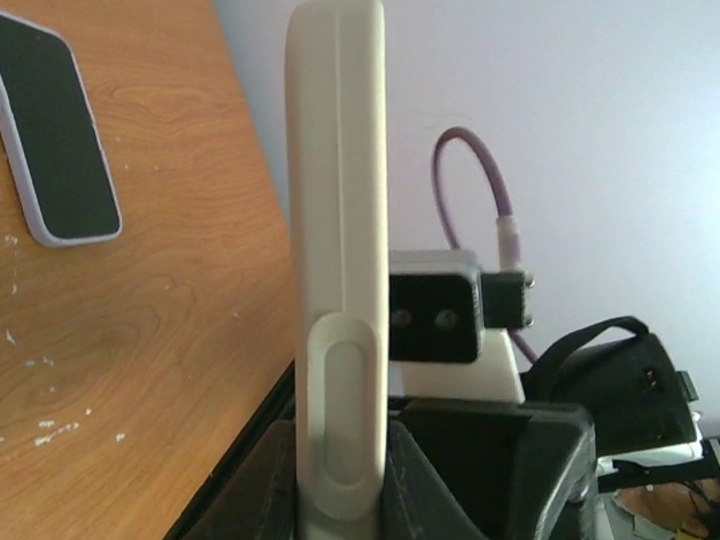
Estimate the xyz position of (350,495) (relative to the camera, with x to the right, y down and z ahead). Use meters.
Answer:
(-0.001, 0.032, 0.074)

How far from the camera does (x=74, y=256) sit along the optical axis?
0.336 m

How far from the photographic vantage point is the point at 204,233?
0.507 m

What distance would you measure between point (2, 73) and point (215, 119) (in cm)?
30.4

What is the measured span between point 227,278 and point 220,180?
0.116 m

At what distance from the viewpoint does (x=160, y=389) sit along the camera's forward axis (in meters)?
0.388

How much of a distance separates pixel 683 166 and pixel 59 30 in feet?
2.275

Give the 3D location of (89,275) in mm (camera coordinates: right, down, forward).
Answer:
(-184, 4, 345)

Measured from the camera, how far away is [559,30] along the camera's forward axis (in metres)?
0.655

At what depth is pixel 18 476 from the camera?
26.2cm

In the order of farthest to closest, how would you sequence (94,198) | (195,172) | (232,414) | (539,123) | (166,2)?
(539,123) → (166,2) → (195,172) → (232,414) → (94,198)

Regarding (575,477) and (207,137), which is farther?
(207,137)

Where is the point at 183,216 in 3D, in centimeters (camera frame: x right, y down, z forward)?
(-16.5, -5.0, 47.9)

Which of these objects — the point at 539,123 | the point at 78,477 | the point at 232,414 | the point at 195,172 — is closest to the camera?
the point at 78,477

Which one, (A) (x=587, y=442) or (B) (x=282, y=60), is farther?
(B) (x=282, y=60)

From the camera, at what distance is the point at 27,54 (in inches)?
12.65

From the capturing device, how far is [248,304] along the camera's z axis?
563 mm

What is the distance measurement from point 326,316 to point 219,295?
1.493ft

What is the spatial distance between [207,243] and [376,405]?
0.463 meters

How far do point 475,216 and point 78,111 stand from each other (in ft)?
1.692

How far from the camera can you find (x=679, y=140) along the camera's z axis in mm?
662

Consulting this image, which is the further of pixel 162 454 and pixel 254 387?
pixel 254 387

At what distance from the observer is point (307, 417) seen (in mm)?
73
